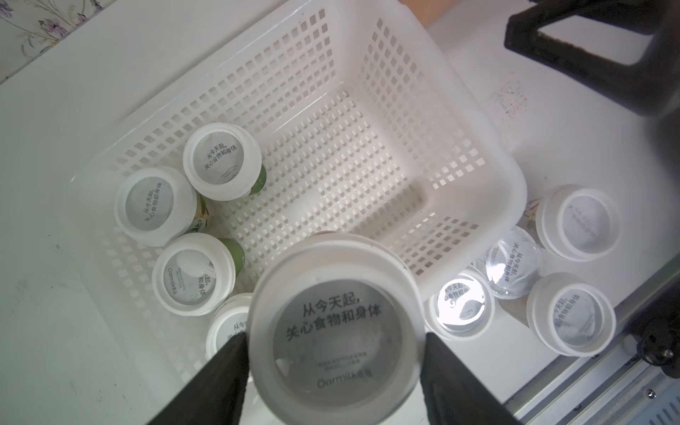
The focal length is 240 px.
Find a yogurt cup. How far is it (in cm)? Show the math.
Location: (225, 170)
Endpoints: (213, 123), (232, 199)
Size in pixels = √((232 - 213)² + (199 - 123)²) = 78 px
True size ≈ 7.1 cm
Distance from the camera = focal length × true size / size in pixels = 240 × 7.1 / 78 = 21.8 cm
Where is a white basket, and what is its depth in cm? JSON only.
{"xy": [388, 161], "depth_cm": 30.7}
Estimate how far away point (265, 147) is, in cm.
30.3
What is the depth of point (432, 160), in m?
0.274
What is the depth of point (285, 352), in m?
0.085
